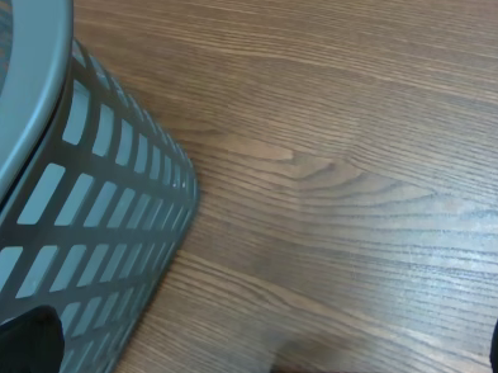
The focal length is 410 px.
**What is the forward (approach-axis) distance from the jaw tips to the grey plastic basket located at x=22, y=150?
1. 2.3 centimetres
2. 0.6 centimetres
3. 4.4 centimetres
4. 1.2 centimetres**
3. 4.4 centimetres

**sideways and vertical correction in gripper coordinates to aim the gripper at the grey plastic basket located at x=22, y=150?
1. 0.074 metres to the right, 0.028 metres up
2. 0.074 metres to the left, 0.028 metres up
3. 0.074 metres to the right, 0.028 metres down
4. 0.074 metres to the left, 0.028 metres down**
2. 0.074 metres to the left, 0.028 metres up

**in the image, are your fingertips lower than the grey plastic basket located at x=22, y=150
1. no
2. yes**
2. yes

